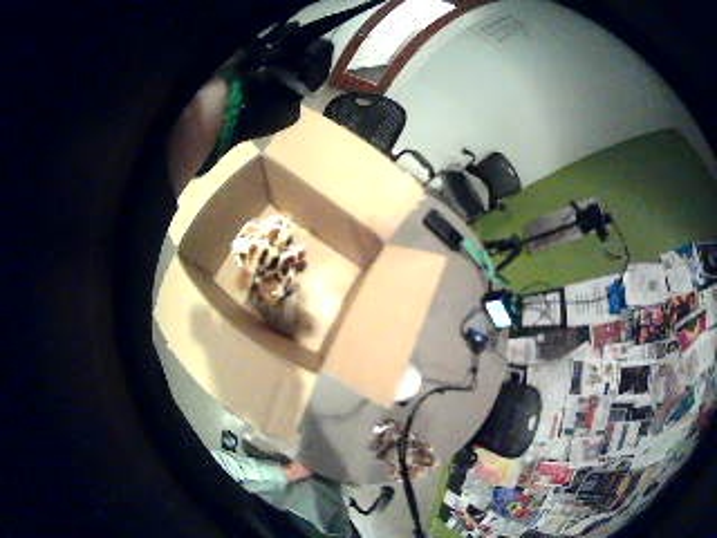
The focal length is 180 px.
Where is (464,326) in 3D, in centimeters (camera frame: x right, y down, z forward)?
(14.3, 17.7, 56.4)

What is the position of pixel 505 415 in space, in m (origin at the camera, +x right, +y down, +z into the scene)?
(0.447, 0.763, 0.700)

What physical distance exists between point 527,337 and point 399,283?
1246mm

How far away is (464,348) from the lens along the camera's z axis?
54.0cm

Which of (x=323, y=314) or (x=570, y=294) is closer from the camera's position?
(x=323, y=314)

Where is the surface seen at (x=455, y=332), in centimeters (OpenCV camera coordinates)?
(10.8, 18.7, 53.2)

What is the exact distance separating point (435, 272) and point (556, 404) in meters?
1.180

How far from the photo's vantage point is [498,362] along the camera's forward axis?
635 mm

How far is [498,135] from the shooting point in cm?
117.6

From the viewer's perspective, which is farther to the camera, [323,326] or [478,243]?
[478,243]

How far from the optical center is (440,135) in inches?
48.96

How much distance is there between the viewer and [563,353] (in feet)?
2.691

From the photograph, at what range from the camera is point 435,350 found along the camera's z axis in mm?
472

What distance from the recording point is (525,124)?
40.28 inches

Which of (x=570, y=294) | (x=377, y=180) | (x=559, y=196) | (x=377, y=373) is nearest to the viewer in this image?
(x=377, y=373)

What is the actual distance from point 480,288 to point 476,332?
0.176 m

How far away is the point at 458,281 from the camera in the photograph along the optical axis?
23.22 inches

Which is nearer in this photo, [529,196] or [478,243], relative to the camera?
[478,243]

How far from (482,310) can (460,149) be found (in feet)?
4.624

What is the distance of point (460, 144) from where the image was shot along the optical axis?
130.4 cm

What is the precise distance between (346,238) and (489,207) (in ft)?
5.274

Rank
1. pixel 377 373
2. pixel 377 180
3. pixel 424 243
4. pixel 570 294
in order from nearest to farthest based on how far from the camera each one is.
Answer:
pixel 377 373 < pixel 377 180 < pixel 424 243 < pixel 570 294

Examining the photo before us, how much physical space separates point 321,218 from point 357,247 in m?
0.084
